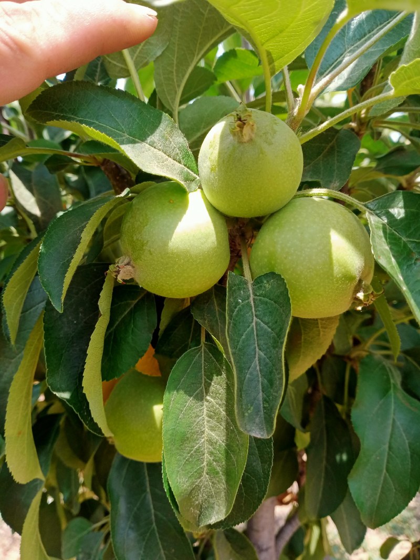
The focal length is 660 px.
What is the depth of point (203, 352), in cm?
26.8
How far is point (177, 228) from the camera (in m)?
0.240
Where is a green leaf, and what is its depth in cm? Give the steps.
Position in the image: (203, 435)
Opposite edges: (200, 347), (207, 525)
Span in pixels = sqrt((207 - 200)^2 + (525 - 347)^2) = 178 px
Real span: about 6.5 cm
Distance = focal length * real span / span in pixels = 660 * 6.5 / 178 = 24.1 cm
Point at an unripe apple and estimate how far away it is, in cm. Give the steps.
Position in the image: (316, 256)
Opposite edges: (274, 213), (355, 295)
Span in pixels = sqrt((355 - 274)^2 + (295 - 213)^2) = 115 px
Real span: about 4.1 cm
Distance = focal length * real span / span in pixels = 660 * 4.1 / 115 = 23.5 cm
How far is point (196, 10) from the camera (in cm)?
29.8
